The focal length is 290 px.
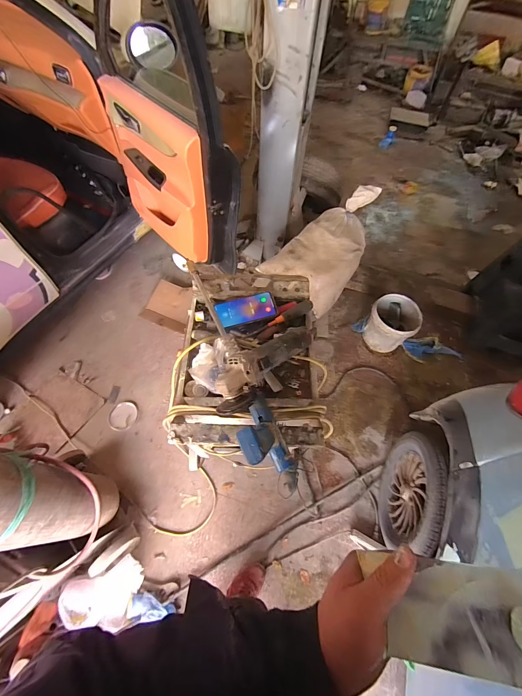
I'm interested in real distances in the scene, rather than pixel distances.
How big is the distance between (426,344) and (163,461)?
164.5cm

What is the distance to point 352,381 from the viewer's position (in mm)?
1699

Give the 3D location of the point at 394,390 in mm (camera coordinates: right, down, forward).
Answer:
(774, 249, 1704)

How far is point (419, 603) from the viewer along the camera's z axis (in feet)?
0.861

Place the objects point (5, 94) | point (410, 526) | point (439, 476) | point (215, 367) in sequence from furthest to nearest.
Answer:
point (5, 94) > point (410, 526) > point (439, 476) > point (215, 367)

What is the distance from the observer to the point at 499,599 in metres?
0.244

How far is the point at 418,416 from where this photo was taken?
1.217m

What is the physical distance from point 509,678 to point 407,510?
3.477 feet

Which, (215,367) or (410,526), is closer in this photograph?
(215,367)

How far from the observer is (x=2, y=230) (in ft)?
3.783

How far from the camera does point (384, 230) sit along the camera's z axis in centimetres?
236.2

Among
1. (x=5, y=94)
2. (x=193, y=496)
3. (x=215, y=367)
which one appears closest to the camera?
(x=215, y=367)

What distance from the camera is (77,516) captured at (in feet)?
3.137

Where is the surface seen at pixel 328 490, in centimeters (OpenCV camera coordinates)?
(32.5, 67.9, 140.5)

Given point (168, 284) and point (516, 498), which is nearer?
point (516, 498)

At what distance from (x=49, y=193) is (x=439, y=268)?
8.001 feet

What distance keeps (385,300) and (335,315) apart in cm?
31.6

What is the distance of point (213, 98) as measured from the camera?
83.0 centimetres

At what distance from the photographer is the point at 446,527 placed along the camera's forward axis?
32.92 inches

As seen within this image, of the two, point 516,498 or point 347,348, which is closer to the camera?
point 516,498

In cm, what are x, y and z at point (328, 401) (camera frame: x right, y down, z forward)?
(37.9, 29.8, 163.8)

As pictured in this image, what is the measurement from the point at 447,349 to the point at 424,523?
45.68 inches

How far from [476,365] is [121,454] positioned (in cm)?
203.4
